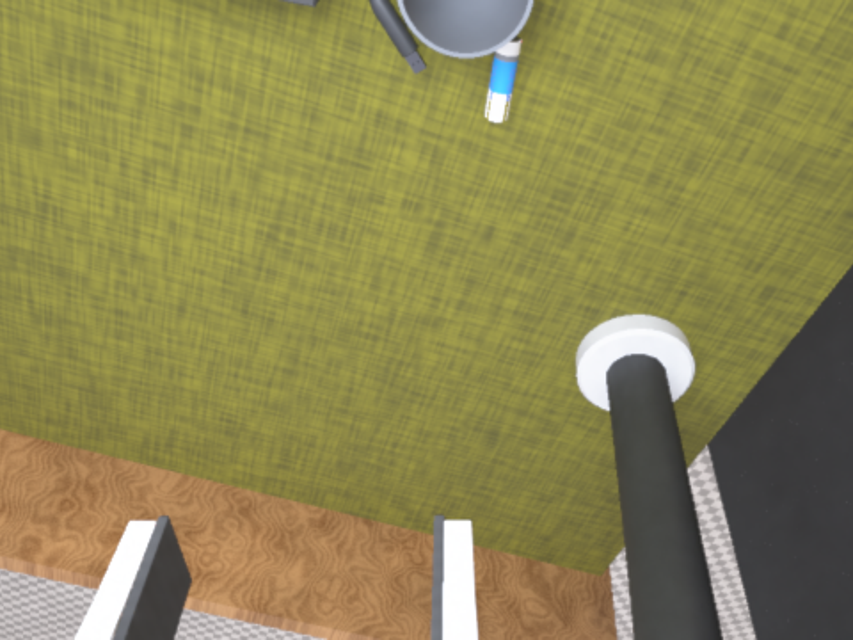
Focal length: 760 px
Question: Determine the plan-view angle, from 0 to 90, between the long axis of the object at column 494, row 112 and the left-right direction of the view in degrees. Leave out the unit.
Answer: 84

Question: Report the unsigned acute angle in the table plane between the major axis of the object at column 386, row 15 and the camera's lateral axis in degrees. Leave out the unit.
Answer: 57

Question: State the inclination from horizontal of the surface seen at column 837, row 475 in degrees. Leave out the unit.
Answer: 90

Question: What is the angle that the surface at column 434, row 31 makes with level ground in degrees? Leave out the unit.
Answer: 87

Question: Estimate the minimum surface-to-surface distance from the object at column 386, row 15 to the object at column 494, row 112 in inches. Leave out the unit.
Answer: 1.5

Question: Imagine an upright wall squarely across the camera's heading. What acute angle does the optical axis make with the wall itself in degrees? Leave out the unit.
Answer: 39

